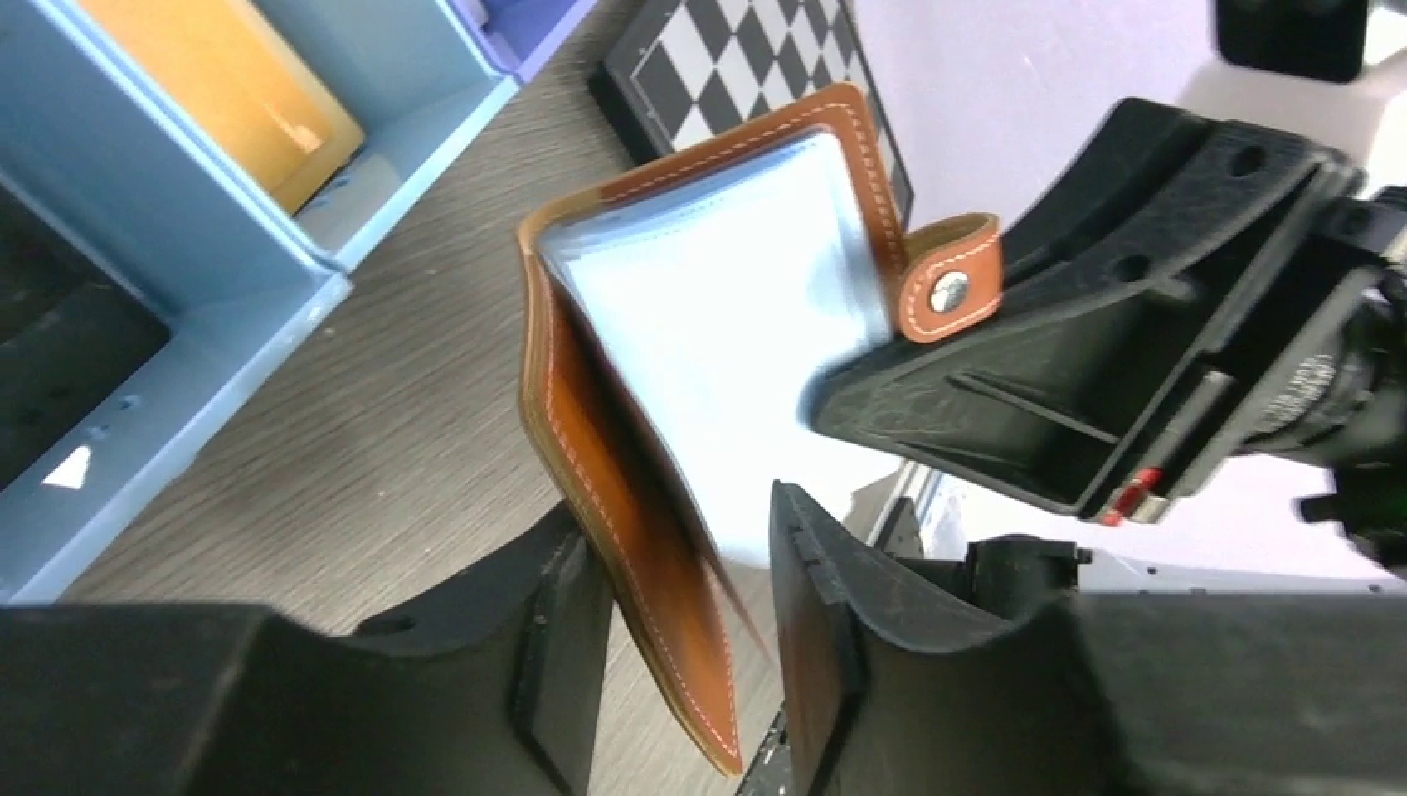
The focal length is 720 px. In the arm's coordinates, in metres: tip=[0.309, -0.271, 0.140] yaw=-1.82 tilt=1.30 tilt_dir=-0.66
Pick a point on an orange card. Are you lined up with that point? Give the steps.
Orange card: pixel (216, 82)
Spot straight below the gripper: (678, 488)
Error right in the picture ≈ -0.064 m
Error up in the picture ≈ 0.096 m
Picture right, in the arm's axes = (cos(yaw), sin(yaw)) = (cos(-1.82), sin(-1.82)) = (-0.247, -0.969)
Picture up, in the arm's axes = (-sin(yaw), cos(yaw)) = (0.969, -0.247)
Move = error right · picture right + error up · picture up = -0.064 · (-0.247, -0.969) + 0.096 · (0.969, -0.247) = (0.109, 0.038) m
New position = tip + move = (0.309, -0.271) + (0.109, 0.038) = (0.418, -0.233) m
Length of the move = √(0.109² + 0.038²) = 0.115 m
Lined up (within 0.02 m)? 0.115 ≥ 0.02, so no
